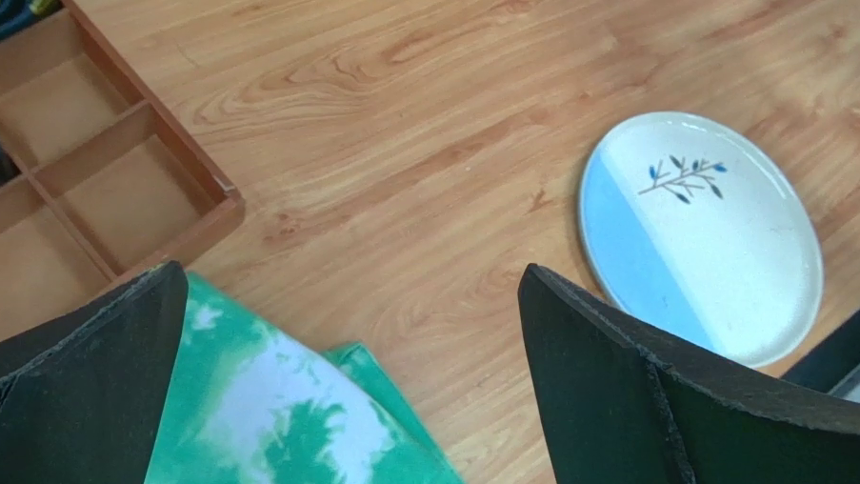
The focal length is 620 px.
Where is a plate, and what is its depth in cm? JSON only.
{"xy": [694, 223], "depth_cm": 48.5}
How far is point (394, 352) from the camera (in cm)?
41.0
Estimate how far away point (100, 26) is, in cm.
45.4
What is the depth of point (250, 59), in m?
0.468
